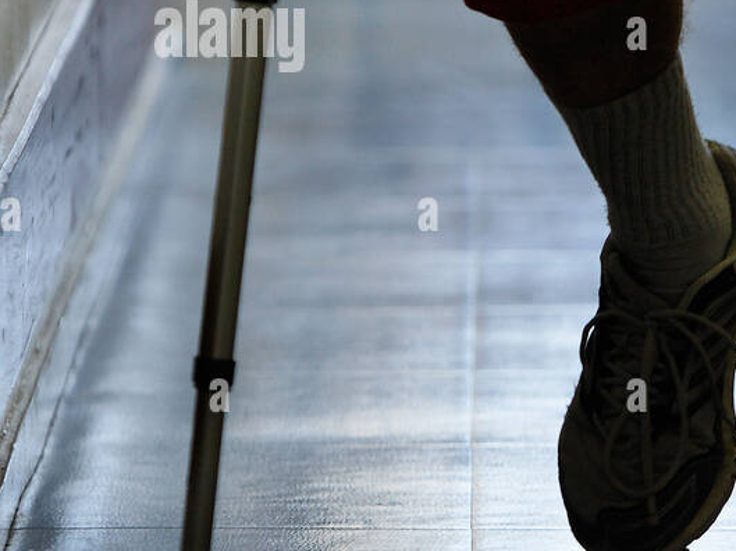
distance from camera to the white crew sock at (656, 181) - 6.8 feet
